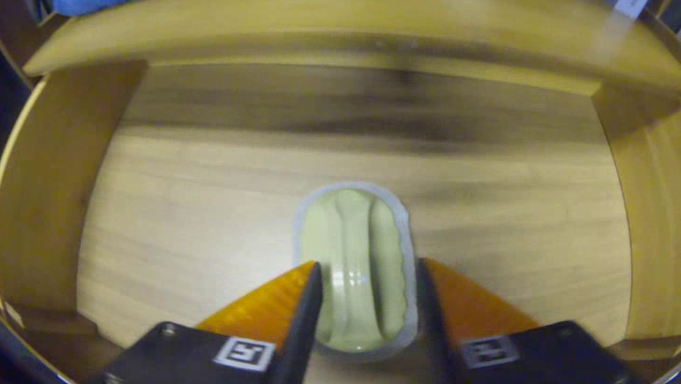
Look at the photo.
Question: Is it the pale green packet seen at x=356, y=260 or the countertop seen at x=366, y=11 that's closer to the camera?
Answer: The countertop.

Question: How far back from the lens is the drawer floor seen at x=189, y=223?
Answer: 21.1 cm.

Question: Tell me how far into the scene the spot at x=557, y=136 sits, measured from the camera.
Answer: 22.6 cm.

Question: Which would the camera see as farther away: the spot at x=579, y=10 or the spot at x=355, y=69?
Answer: The spot at x=355, y=69.

